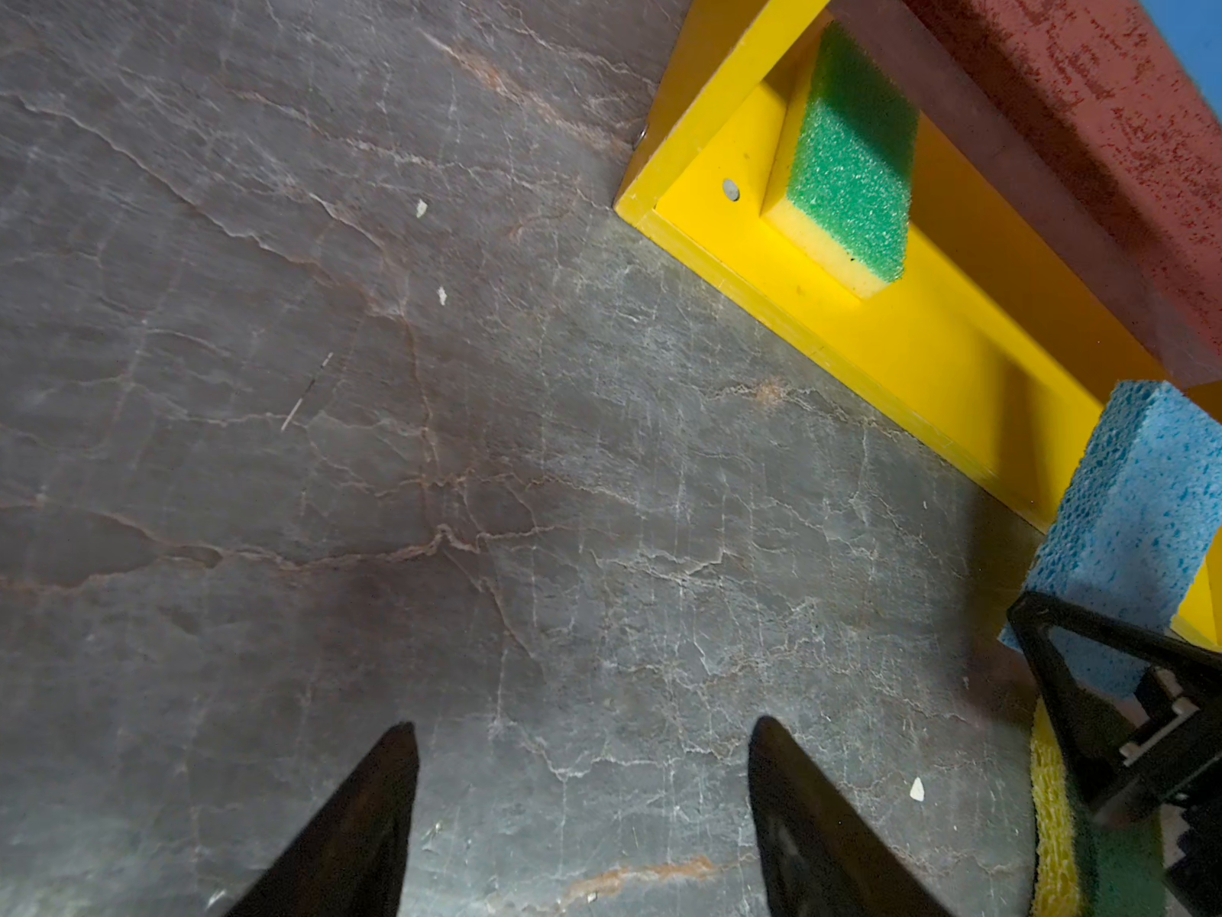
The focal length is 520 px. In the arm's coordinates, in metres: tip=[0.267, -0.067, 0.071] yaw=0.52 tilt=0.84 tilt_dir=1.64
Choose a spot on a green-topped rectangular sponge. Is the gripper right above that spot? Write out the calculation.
Green-topped rectangular sponge: at (835, 205)
Where the gripper would land: (480, 700)
Offset right in the image ≈ 0.136 m
Offset up in the image ≈ 0.179 m
Image right, in the arm's axes = (cos(yaw), sin(yaw)) = (cos(0.52), sin(0.52)) = (0.868, 0.497)
Image up, in the arm's axes = (-sin(yaw), cos(yaw)) = (-0.497, 0.868)
Move = offset right · image right + offset up · image up = 0.136 · (0.868, 0.497) + 0.179 · (-0.497, 0.868) = (0.029, 0.223) m
New position = tip + move = (0.267, -0.067) + (0.029, 0.223) = (0.296, 0.156) m
Length of the move = √(0.029² + 0.223²) = 0.225 m
Lined up (within 0.02 m)? 0.225 ≥ 0.02, so no
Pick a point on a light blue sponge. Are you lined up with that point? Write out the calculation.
Light blue sponge: at (1162, 469)
Where the gripper would land: (480, 700)
Offset right in the image ≈ 0.267 m
Offset up in the image ≈ 0.075 m
Image right, in the arm's axes = (cos(yaw), sin(yaw)) = (cos(0.52), sin(0.52)) = (0.868, 0.497)
Image up, in the arm's axes = (-sin(yaw), cos(yaw)) = (-0.497, 0.868)
Move = offset right · image right + offset up · image up = 0.267 · (0.868, 0.497) + 0.075 · (-0.497, 0.868) = (0.194, 0.198) m
New position = tip + move = (0.267, -0.067) + (0.194, 0.198) = (0.461, 0.131) m
Length of the move = √(0.194² + 0.198²) = 0.277 m
Lined up (within 0.02 m)? 0.277 ≥ 0.02, so no
